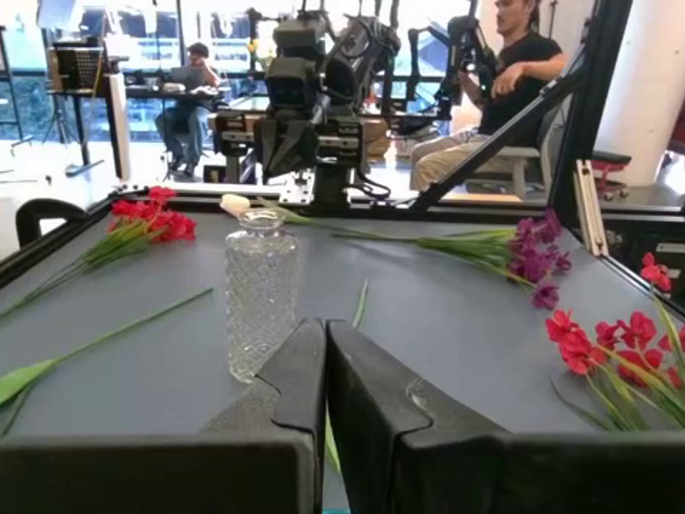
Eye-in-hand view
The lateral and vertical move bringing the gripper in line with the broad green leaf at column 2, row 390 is two hundred seventeen millimetres left and one hundred fifty millimetres down.
